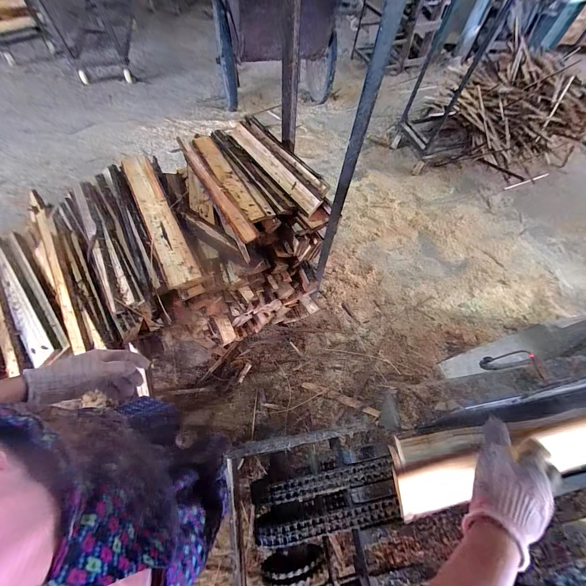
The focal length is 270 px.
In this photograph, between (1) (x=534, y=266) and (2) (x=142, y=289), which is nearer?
(2) (x=142, y=289)

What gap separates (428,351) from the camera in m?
1.47

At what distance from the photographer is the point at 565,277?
5.977 feet

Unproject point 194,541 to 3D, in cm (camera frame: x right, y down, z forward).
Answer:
(-16.1, 40.4, 44.2)

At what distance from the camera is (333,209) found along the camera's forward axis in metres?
0.85

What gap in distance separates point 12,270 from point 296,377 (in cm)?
118.2

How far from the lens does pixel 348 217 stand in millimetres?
1926

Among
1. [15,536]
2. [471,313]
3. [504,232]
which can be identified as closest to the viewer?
[15,536]

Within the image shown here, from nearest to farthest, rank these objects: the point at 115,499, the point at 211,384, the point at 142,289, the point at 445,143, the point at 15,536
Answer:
the point at 15,536, the point at 115,499, the point at 142,289, the point at 211,384, the point at 445,143

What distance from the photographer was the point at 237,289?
1000 mm

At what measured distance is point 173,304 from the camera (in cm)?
91.4

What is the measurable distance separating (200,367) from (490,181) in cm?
241.6

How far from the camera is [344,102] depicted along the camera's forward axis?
232.9cm

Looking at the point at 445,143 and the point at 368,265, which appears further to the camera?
the point at 445,143

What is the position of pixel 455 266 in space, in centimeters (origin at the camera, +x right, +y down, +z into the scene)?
(105.9, -17.0, 177.0)

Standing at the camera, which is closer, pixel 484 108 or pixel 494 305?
pixel 494 305

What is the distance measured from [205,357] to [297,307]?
55.9cm

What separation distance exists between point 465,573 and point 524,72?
2.87m

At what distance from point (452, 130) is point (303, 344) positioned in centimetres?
199.5

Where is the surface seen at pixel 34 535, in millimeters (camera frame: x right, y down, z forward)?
(-172, 161, 180)

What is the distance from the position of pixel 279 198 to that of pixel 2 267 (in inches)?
37.36

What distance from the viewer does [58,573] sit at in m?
0.17

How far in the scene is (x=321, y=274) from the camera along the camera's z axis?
1.11m
